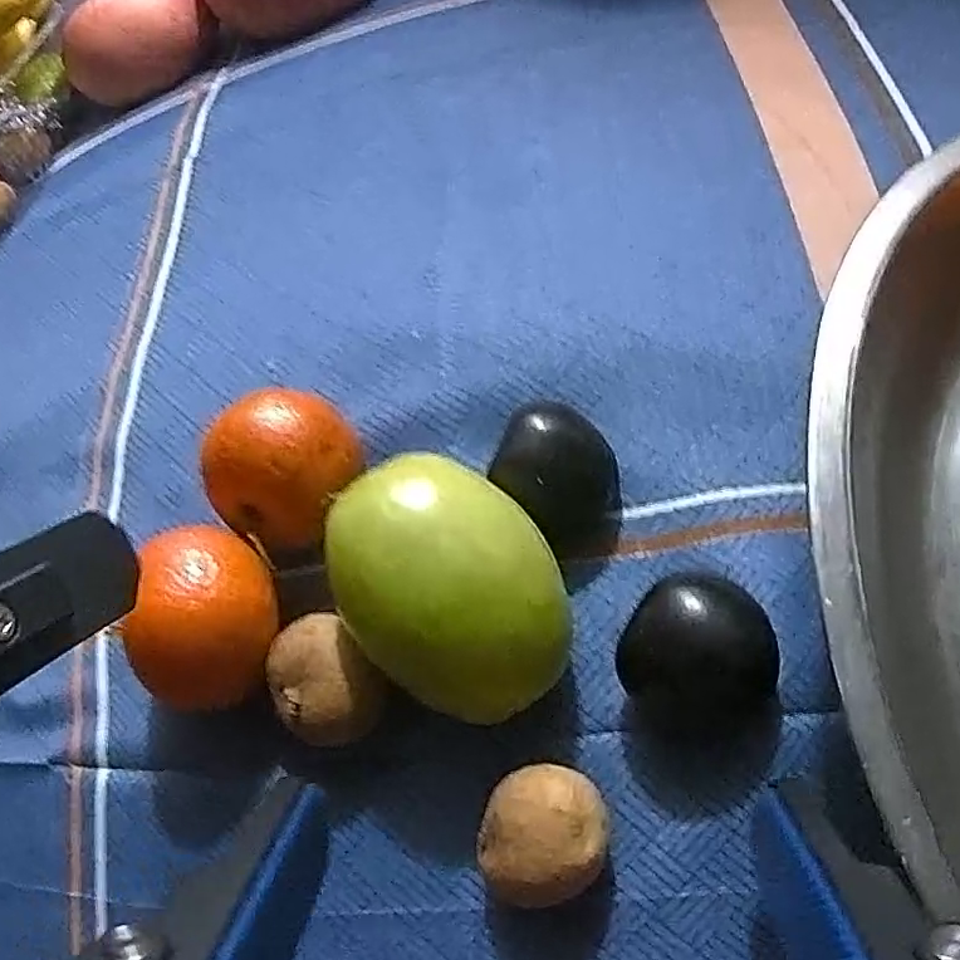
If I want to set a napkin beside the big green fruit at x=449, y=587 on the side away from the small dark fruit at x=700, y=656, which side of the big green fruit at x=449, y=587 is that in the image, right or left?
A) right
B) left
B)
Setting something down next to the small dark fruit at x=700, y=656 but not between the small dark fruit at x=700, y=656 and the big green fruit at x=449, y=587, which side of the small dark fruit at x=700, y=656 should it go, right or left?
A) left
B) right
B)
